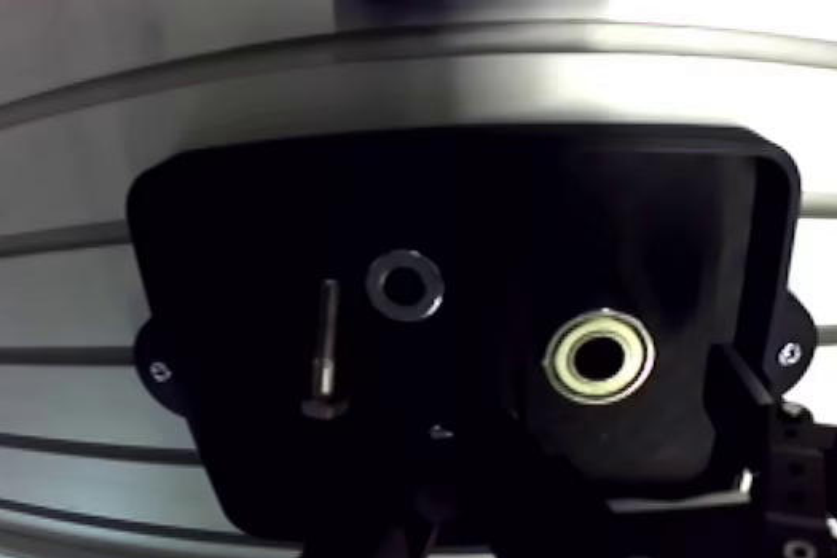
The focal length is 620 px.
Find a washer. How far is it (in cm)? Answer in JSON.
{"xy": [377, 287], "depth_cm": 18.3}
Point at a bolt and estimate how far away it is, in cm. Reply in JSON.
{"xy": [326, 349], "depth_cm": 18.5}
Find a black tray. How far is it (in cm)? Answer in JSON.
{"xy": [235, 239], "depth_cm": 17.6}
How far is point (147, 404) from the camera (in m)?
0.212
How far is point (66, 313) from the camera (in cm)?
19.3
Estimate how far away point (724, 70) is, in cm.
16.3
